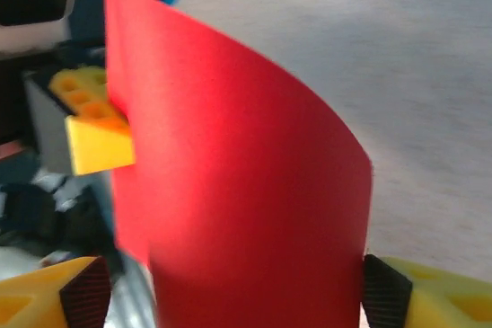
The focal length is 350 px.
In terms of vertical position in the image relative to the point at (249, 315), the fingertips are further up.
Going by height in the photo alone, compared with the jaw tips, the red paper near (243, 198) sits higher.
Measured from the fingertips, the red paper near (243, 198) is 1 in away.
